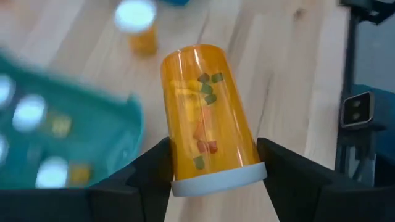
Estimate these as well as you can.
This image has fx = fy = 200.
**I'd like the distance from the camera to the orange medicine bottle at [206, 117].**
8.7 cm

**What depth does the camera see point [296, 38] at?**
32.1 cm

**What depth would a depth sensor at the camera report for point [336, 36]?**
32.9 cm

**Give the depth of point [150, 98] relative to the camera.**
27.4 cm

